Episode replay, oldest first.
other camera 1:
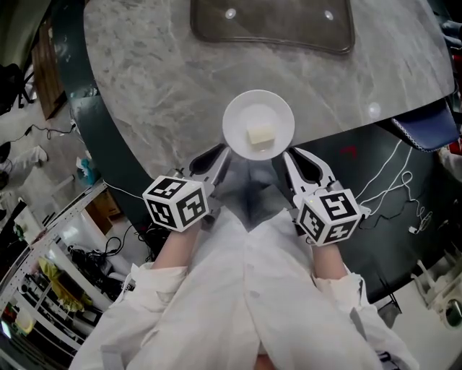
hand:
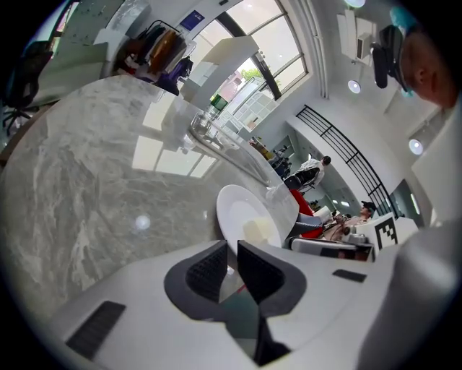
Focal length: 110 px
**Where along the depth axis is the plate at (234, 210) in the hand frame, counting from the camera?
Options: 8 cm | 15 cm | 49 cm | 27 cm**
15 cm

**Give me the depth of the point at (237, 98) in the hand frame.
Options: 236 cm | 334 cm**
334 cm

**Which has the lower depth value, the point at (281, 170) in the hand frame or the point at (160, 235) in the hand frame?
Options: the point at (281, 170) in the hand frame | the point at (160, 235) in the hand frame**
the point at (160, 235) in the hand frame

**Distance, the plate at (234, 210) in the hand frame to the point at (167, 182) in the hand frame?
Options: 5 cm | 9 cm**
9 cm

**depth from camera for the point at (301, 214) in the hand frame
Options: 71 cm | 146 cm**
71 cm

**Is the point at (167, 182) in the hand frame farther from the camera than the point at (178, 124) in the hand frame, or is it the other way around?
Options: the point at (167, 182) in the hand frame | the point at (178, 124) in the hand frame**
the point at (178, 124) in the hand frame

